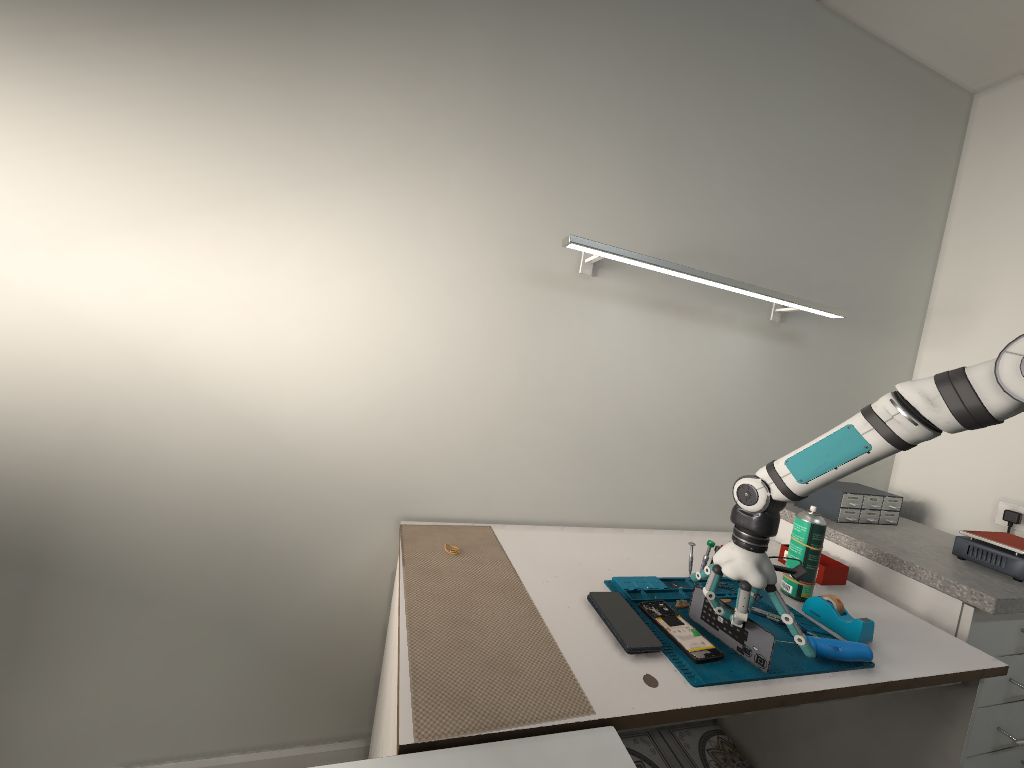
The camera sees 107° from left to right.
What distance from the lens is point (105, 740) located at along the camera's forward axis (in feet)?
3.027

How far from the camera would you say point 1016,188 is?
1.397 metres

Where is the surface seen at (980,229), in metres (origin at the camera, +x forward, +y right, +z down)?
(1.472, 1.807, -0.596)

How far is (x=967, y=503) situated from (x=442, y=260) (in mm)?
2053

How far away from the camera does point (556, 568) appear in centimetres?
94.0

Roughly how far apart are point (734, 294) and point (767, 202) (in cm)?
33.6

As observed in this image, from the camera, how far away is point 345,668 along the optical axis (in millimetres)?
1066

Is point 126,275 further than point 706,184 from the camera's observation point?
No

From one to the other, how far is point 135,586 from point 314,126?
1181 millimetres

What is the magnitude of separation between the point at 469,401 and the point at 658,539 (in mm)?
752

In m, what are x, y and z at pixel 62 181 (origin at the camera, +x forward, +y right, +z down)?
(0.803, -0.946, -0.426)

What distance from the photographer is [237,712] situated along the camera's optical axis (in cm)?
99.9

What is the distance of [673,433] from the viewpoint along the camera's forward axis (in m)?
1.296

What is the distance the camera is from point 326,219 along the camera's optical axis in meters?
0.946

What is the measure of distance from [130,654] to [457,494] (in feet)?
2.794

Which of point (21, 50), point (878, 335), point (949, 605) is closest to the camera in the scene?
point (21, 50)

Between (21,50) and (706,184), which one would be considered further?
(706,184)

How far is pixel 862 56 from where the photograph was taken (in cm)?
136.4

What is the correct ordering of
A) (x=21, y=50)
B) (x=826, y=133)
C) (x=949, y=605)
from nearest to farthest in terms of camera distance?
(x=21, y=50) < (x=949, y=605) < (x=826, y=133)

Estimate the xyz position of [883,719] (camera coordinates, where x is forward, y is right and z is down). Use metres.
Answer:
(1.005, 0.978, 0.883)

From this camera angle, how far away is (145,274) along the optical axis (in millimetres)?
857

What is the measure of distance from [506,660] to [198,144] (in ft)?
4.054

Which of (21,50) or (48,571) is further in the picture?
(48,571)
